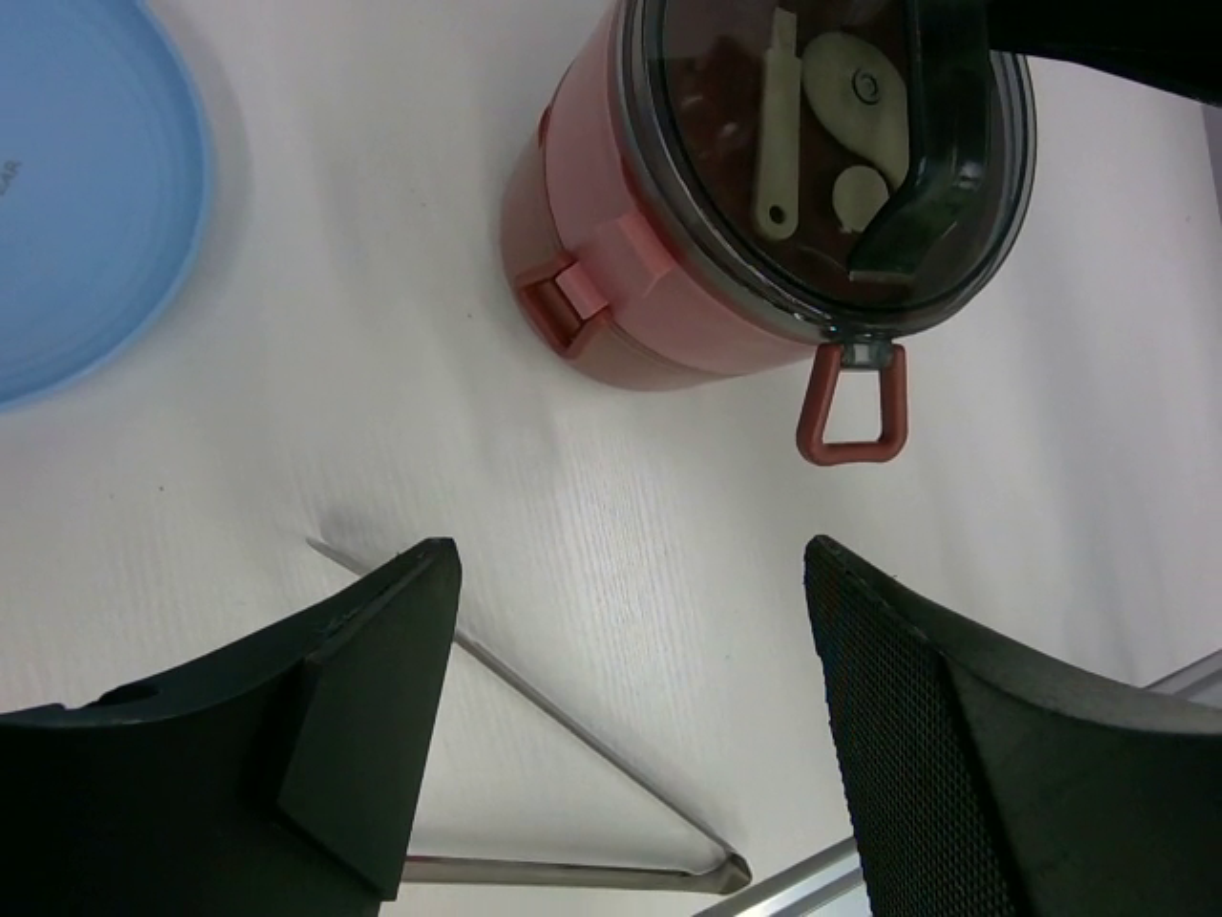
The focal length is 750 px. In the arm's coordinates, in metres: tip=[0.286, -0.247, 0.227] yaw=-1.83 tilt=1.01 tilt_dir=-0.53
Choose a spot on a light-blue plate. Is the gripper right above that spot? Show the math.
Light-blue plate: pixel (104, 132)
Going straight down, the gripper lands at: (451, 537)
Offset right in the picture: about -0.142 m
Offset up in the picture: about 0.161 m
Picture right, in the arm's axes = (cos(yaw), sin(yaw)) = (cos(-1.83), sin(-1.83)) = (-0.256, -0.967)
Picture up, in the arm's axes = (-sin(yaw), cos(yaw)) = (0.967, -0.256)
Move = offset right * picture right + offset up * picture up = -0.142 * (-0.256, -0.967) + 0.161 * (0.967, -0.256) = (0.192, 0.096) m
Target = tip + move = (0.286, -0.247) + (0.192, 0.096) = (0.478, -0.151) m
Distance to move = sqrt(0.192^2 + 0.096^2) = 0.215 m
Lined up (within 0.02 m)? 0.215 >= 0.02, so no
